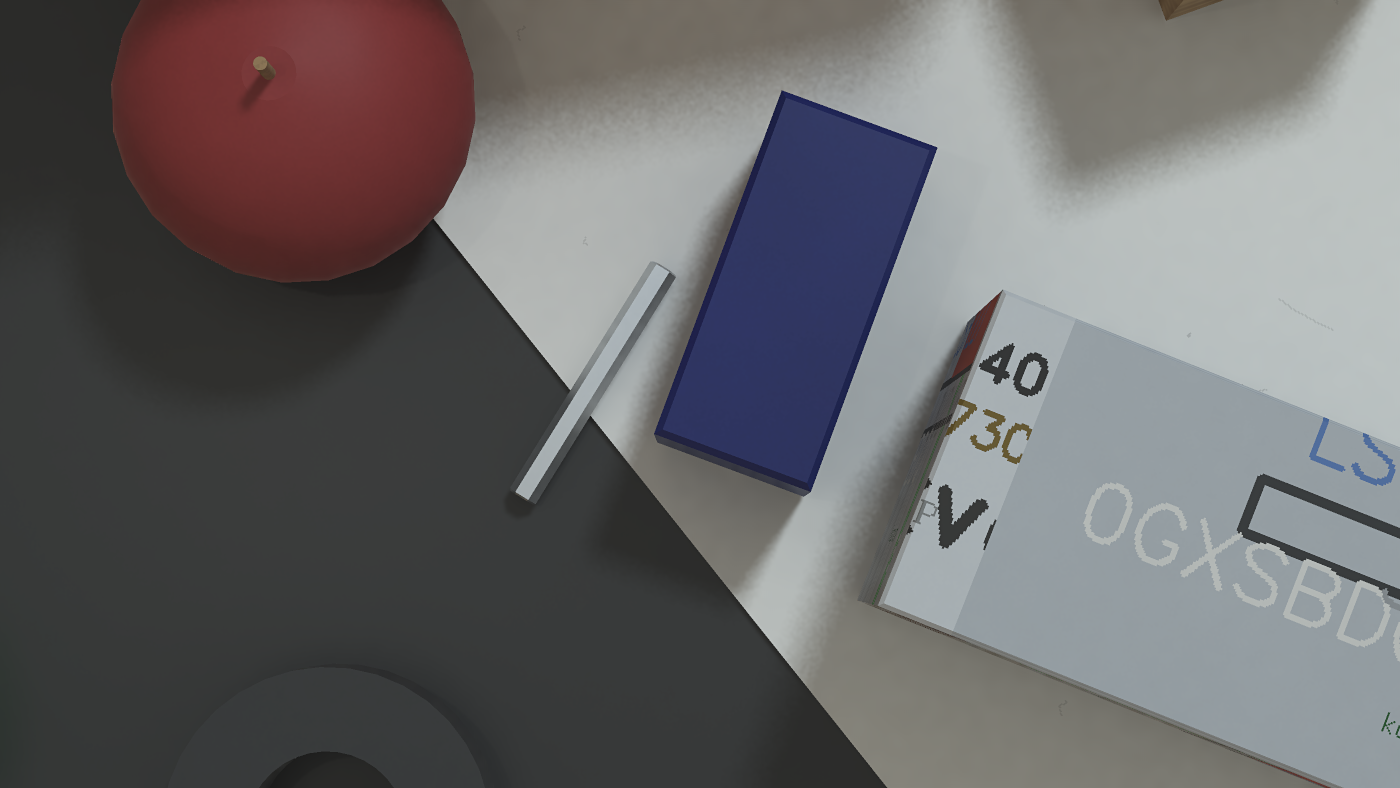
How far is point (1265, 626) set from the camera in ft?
1.639

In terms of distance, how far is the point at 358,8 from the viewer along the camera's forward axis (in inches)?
20.38

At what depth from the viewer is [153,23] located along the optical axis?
522 mm

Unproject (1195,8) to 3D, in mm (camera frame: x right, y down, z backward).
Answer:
(102, -79, -575)

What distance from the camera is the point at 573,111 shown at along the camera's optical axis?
576 millimetres

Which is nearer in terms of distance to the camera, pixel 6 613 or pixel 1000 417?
pixel 1000 417

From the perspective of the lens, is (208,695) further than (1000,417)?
Yes

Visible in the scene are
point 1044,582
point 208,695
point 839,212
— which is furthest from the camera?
point 208,695

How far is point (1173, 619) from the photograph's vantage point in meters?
0.500

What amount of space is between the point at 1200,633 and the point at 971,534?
4.4 centimetres

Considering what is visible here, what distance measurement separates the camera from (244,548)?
1.879 feet

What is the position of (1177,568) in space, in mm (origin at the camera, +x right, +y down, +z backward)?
(85, 31, -500)

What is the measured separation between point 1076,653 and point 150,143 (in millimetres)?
195

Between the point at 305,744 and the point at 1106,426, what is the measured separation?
171mm

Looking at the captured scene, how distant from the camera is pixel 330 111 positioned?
513 mm

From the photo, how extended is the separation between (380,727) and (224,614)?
0.045 metres

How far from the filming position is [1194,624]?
19.67 inches
